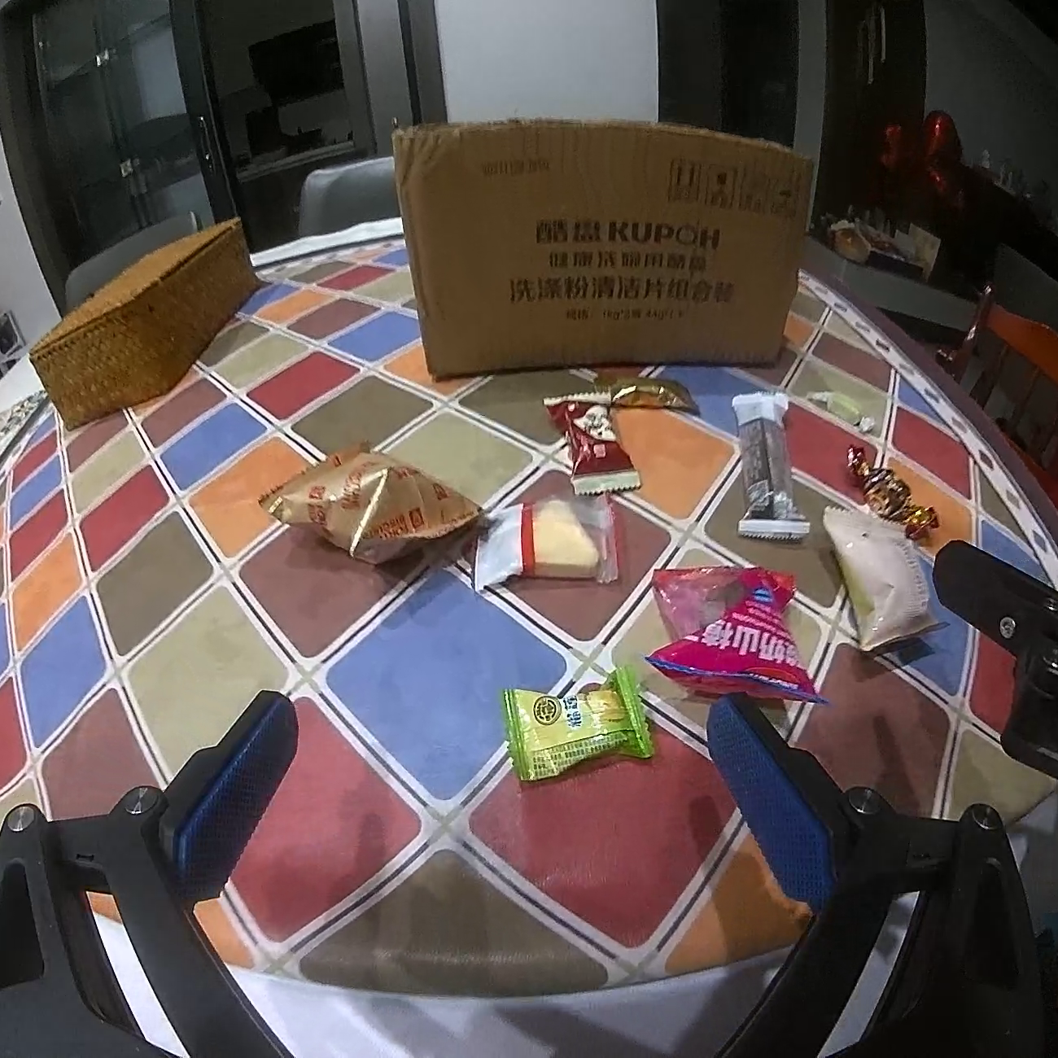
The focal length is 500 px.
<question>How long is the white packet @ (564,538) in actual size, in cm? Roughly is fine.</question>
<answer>6 cm</answer>
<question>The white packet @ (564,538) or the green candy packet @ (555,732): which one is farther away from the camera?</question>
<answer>the white packet</answer>
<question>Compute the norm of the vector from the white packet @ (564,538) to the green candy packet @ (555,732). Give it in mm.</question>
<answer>77 mm</answer>
